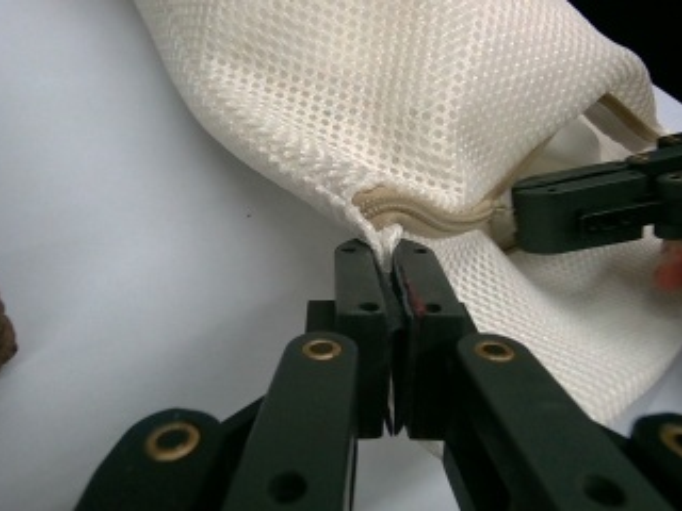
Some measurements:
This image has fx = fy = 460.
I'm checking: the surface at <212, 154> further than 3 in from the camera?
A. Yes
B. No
A
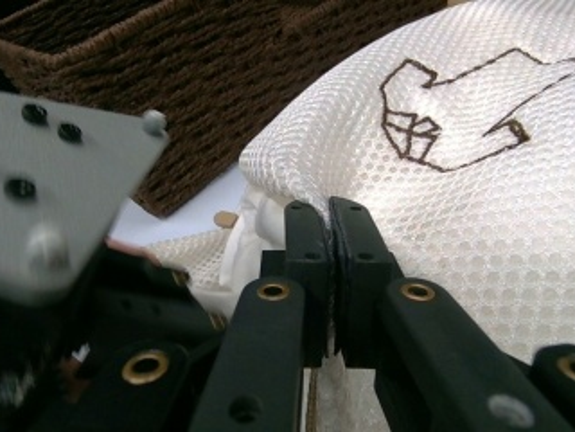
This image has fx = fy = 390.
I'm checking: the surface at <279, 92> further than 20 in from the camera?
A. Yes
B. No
B
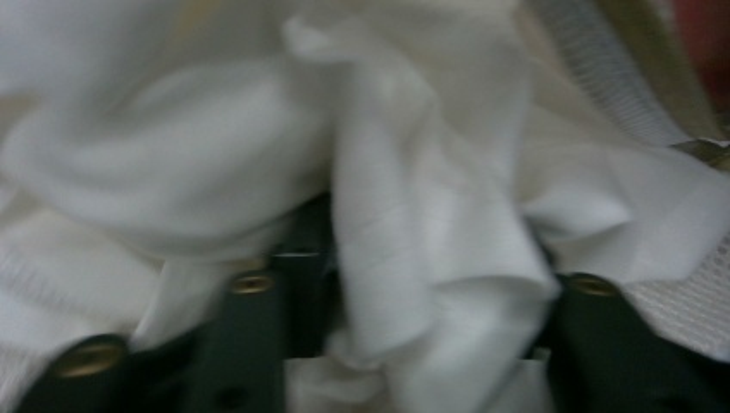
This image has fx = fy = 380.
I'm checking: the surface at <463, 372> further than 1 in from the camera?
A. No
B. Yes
B
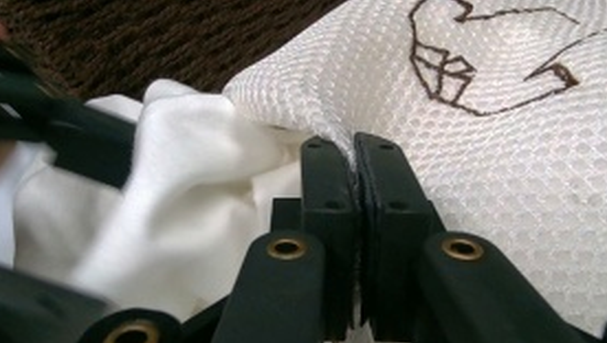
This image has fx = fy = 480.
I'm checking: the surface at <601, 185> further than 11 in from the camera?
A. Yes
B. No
B
